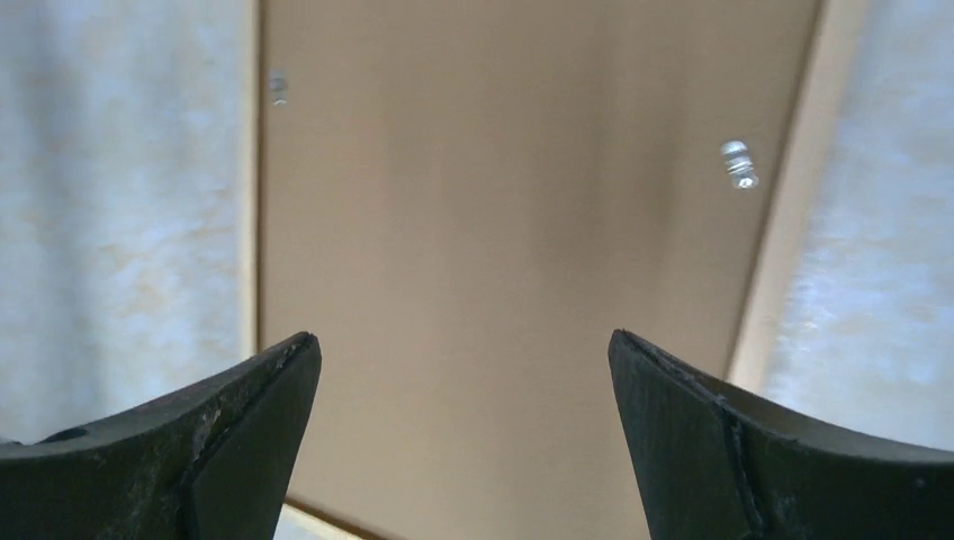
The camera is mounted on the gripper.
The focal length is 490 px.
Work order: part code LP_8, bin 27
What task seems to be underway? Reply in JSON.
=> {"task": "reaching toward a framed brown board with small metal fittings"}
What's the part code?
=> LP_8
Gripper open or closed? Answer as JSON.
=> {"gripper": "open"}
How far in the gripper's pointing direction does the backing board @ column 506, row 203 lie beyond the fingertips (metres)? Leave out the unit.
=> 0.135
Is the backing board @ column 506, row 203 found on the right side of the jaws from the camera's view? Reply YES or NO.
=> YES
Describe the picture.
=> Two dark gripper fingers are spread over a flat brown board with a light wooden edge and two small shiny metal fittings, set against a mottled pale blue-grey surface.
